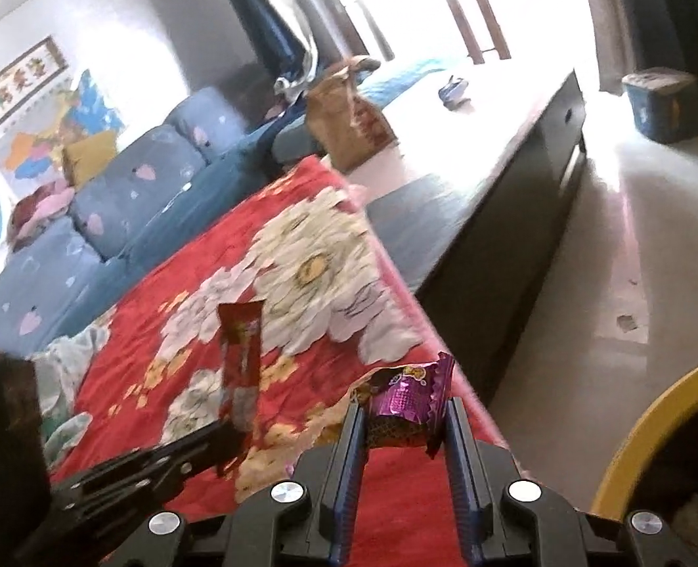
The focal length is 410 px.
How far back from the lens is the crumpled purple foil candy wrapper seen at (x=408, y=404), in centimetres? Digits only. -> 11.0
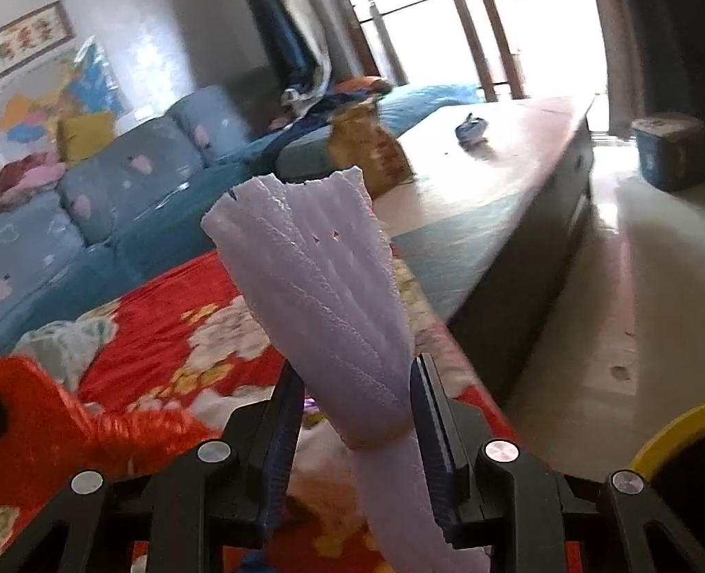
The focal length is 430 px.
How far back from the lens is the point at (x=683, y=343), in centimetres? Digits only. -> 83.6
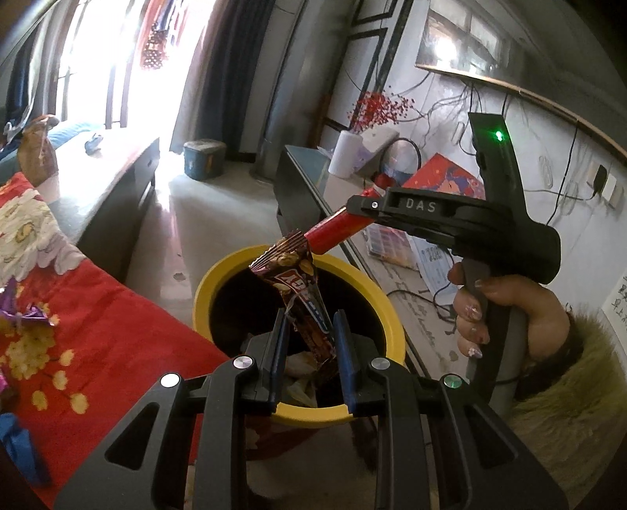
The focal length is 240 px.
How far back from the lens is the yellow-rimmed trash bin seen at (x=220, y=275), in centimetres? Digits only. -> 29.5
